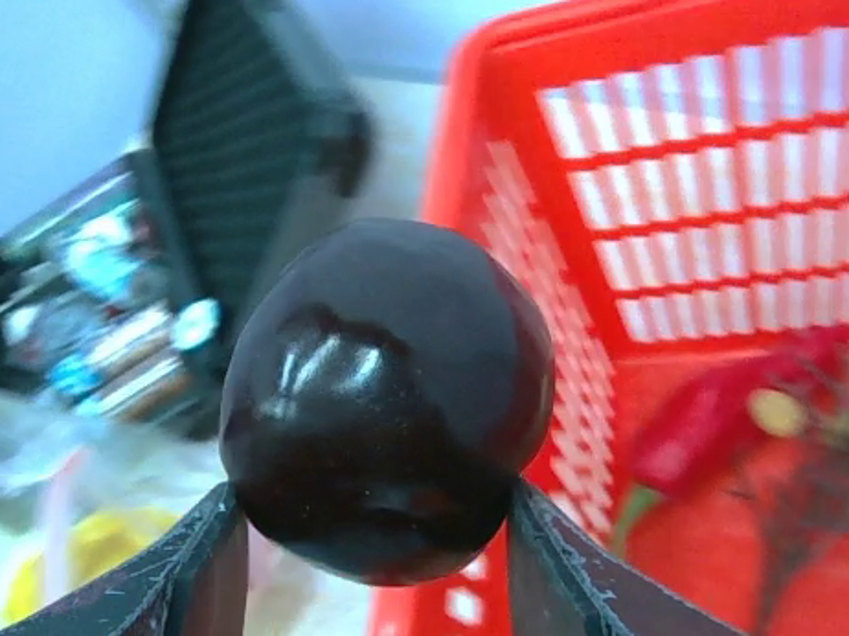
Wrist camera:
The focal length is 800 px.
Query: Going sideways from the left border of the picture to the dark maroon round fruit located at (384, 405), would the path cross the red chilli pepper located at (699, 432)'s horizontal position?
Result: no
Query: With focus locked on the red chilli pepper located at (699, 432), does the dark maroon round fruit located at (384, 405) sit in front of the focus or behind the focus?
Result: in front of the focus
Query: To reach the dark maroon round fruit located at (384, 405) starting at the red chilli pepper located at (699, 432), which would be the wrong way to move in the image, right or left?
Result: right
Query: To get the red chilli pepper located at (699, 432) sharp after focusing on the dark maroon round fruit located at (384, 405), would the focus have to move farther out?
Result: yes
